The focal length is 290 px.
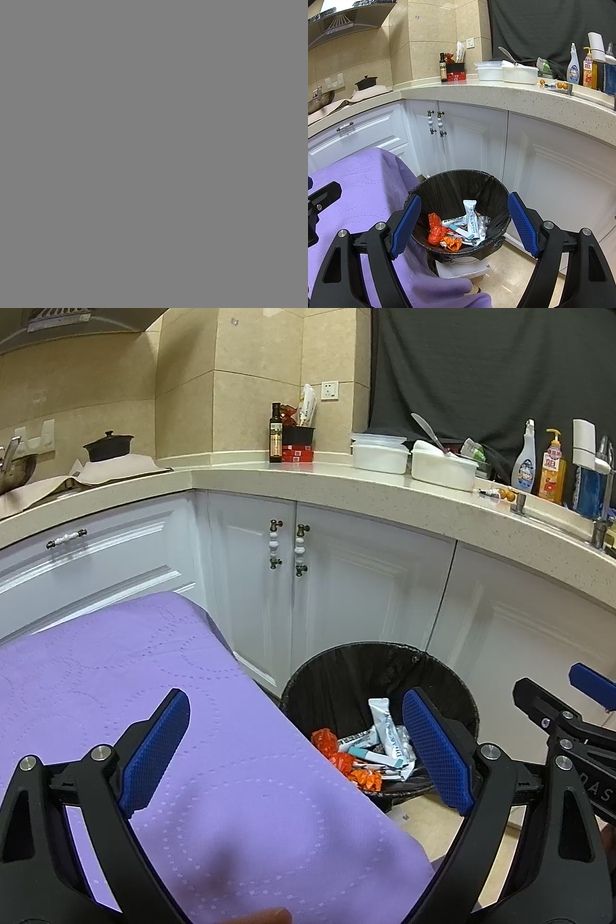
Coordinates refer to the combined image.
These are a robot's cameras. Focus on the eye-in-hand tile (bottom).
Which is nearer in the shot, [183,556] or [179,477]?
[179,477]

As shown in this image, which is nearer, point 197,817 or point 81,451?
point 197,817

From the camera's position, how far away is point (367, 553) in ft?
1.765

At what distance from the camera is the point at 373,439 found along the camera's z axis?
0.714 meters

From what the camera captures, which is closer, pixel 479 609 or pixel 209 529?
pixel 479 609

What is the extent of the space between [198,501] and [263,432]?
1.397 ft

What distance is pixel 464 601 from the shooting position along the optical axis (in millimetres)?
450

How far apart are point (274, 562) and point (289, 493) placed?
16.8 centimetres

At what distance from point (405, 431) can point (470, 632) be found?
0.825m

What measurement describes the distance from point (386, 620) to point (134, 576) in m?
0.695

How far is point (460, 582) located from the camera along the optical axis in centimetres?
44.4

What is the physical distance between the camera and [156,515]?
72.2 cm

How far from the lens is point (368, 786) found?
35.8cm

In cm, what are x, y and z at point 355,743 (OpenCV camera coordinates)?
(7.8, 20.6, 43.9)

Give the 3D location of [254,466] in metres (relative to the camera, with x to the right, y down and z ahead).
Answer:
(-0.146, -0.417, 0.732)

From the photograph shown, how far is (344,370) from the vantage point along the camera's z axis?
2.759 ft

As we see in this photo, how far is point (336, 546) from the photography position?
1.889 ft
